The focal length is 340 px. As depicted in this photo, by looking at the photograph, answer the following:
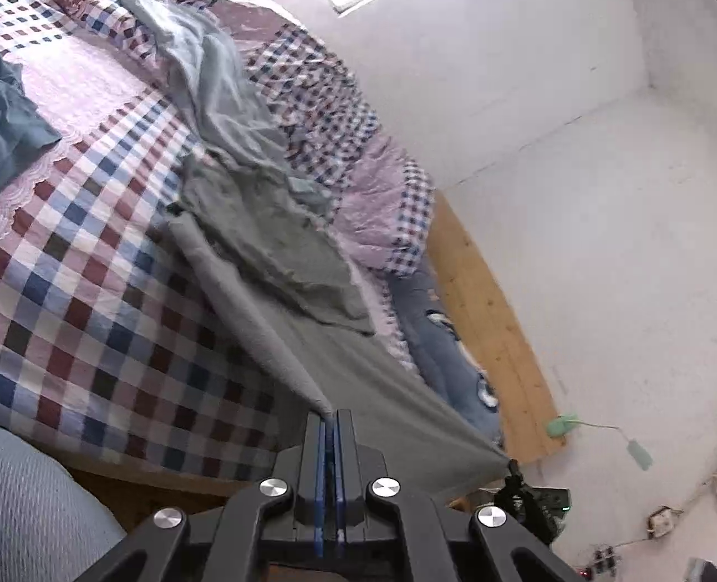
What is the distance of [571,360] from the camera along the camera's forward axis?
1166 millimetres

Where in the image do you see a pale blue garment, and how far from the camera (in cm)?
[215, 75], 63.5 cm

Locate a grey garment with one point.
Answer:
[276, 258]

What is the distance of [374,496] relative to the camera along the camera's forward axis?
2.83 inches

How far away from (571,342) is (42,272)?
1542mm

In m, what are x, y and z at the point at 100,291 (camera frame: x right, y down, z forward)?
(-0.245, -0.007, 0.259)

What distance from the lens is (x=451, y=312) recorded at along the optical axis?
4.875ft

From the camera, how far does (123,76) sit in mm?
461

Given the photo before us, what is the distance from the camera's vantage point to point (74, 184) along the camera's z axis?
0.263 m

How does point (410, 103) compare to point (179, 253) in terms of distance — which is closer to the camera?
point (179, 253)

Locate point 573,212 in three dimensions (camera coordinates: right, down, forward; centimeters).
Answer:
(108.5, -42.4, 144.9)

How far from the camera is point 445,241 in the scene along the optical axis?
1.696 m

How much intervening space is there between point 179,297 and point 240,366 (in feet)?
0.354

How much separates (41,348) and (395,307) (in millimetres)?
1162

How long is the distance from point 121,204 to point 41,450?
0.282m

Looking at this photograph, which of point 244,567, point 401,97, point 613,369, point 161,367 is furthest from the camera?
point 401,97

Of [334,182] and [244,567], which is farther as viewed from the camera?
[334,182]

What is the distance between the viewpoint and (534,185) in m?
1.645

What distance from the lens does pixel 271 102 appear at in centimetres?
83.4

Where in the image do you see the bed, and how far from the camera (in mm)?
(71, 291), 231 mm
